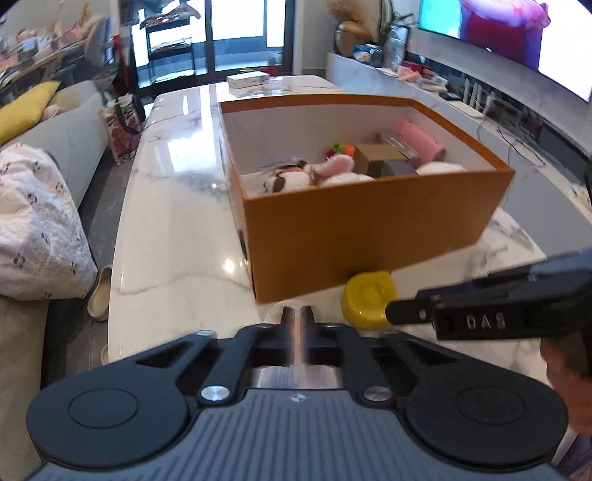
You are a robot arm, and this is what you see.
Input: Camera-to-spot at pixel (134, 219) range? Reply in plain English.
Output: From where the picture was taken, the spot at pixel (134, 219) is about 32.6 centimeters away.
Input: Camera-to-spot at pixel (356, 319) range? Reply in plain English.
Output: From where the picture was taken, the spot at pixel (356, 319) is about 22.8 centimeters away.
Input: Camera-to-spot at pixel (301, 29) range? Reply in plain English.
Output: From where the picture was taken, the spot at pixel (301, 29) is about 210.6 centimeters away.
